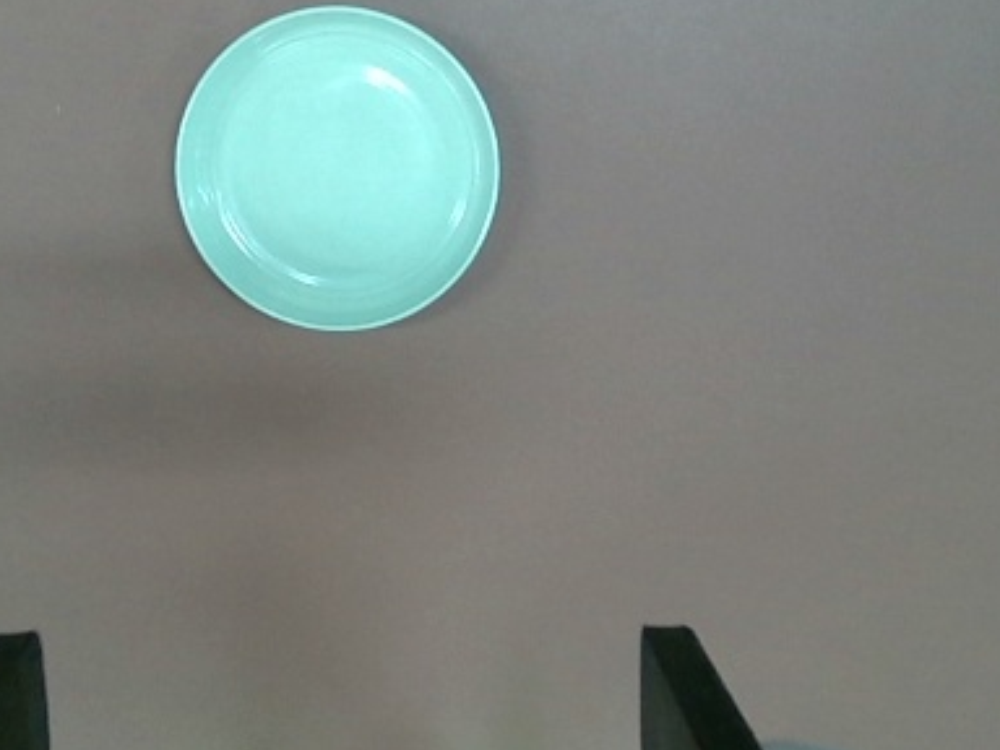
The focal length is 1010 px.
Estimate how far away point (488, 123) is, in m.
0.618
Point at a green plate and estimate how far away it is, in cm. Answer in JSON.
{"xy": [337, 134], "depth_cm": 63.5}
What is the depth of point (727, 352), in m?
0.657
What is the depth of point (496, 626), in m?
0.697
